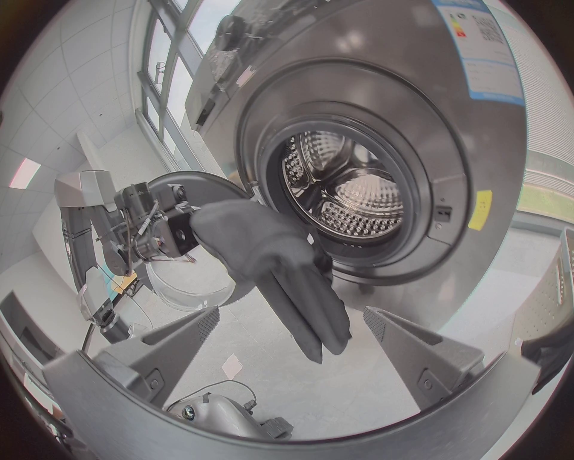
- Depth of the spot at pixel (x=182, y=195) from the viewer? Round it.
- 19 cm
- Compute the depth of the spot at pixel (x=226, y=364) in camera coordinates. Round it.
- 54 cm
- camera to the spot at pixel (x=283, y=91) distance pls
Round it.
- 17 cm
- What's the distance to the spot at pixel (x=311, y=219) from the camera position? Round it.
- 45 cm
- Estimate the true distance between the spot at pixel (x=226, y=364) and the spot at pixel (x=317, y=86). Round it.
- 94 cm
